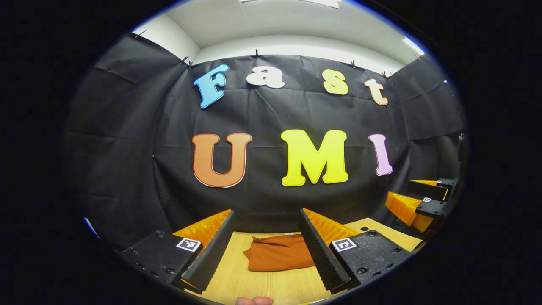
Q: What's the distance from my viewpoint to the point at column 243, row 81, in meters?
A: It's roughly 0.677 metres from the lens.
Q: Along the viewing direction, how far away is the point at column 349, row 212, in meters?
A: I'd say 0.638 metres.
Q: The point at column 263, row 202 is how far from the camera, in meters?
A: Somewhere near 0.619 metres.
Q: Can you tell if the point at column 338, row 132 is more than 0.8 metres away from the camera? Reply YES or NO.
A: NO
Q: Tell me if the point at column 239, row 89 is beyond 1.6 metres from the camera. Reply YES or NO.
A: NO
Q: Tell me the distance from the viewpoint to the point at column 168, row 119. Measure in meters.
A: The camera is 0.607 metres from the point at column 168, row 119.
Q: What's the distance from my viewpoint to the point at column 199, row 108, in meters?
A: It's about 0.653 metres away.
